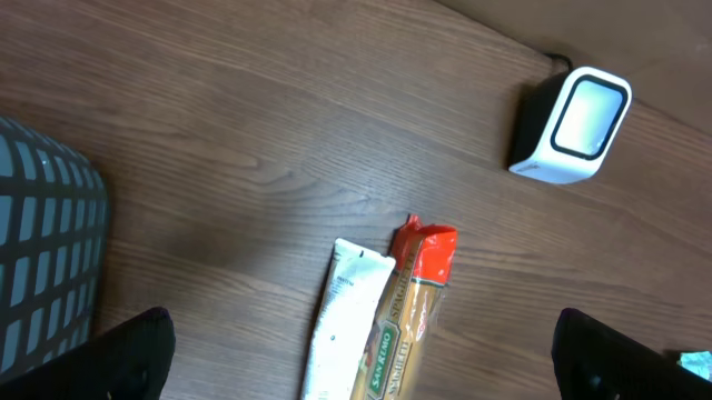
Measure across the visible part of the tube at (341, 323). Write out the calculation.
Actual span ≈ 5.6 cm
Edge pixels: (319, 318), (370, 330)
Span in pixels = √((370 - 319)² + (330 - 318)²) = 52 px
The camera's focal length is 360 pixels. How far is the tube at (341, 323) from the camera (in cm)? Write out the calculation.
Depth = focal length × actual span / span in pixels = 360 × 5.6 / 52 = 38.8 cm
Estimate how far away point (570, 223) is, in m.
0.482
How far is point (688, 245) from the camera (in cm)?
52.8
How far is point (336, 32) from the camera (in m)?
0.411
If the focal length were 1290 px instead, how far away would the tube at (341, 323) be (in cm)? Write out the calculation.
Depth = focal length × actual span / span in pixels = 1290 × 5.6 / 52 = 138.9 cm
